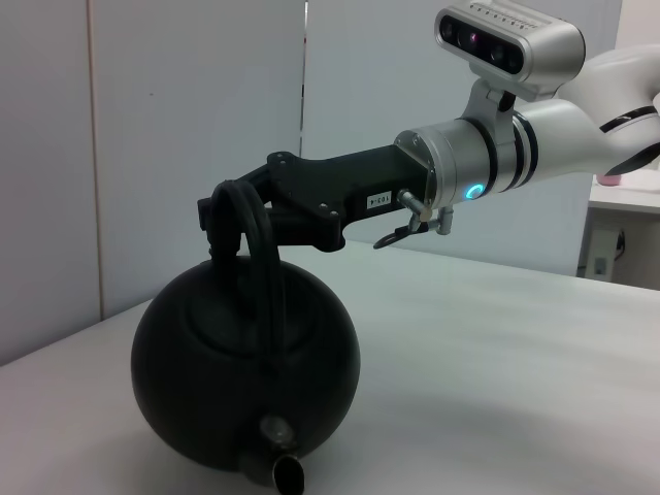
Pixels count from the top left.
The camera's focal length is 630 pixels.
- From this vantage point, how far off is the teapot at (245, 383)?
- 30.9cm
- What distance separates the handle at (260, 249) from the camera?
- 30.5cm
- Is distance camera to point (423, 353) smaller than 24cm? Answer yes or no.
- no
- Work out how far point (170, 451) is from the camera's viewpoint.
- 40.2cm
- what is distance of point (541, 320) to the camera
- 65.6cm
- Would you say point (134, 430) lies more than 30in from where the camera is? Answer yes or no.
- no
